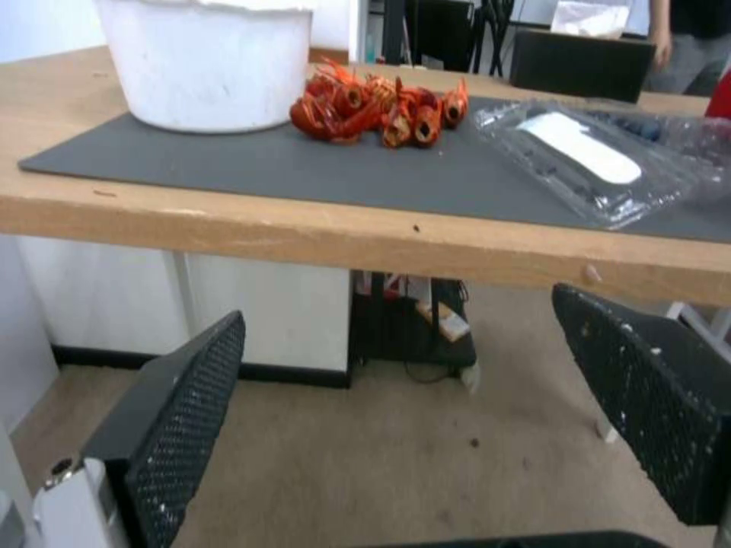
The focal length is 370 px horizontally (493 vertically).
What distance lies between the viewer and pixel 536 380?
126.9 cm

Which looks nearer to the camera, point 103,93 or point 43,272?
point 103,93

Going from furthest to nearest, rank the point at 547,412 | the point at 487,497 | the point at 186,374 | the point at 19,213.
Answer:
the point at 547,412 → the point at 487,497 → the point at 19,213 → the point at 186,374

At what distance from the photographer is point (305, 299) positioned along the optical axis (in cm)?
107.0

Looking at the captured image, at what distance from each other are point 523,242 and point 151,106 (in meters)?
0.34

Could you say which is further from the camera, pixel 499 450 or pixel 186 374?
pixel 499 450

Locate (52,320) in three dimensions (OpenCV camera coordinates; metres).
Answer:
(-0.992, 0.092, 1.170)

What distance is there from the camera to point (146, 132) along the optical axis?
1.119ft

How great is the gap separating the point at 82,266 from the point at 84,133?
0.96m

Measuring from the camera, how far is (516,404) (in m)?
1.19

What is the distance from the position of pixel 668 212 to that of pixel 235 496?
0.96 metres

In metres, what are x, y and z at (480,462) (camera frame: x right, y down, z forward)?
(0.334, 0.382, 1.035)

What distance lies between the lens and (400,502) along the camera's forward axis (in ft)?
3.09

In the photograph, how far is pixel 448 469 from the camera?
3.327 feet

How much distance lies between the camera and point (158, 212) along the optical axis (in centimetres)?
23.6

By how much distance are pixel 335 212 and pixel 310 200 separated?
0.02 metres

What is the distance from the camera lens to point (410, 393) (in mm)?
1193

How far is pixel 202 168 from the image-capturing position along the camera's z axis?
11.36 inches

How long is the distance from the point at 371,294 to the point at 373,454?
1.228 feet

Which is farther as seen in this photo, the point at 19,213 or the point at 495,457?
the point at 495,457

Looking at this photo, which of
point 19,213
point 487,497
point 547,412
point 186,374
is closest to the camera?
point 186,374

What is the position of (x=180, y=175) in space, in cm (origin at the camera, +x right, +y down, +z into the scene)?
(-13.8, -6.1, 27.8)

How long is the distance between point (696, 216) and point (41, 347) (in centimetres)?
155.6
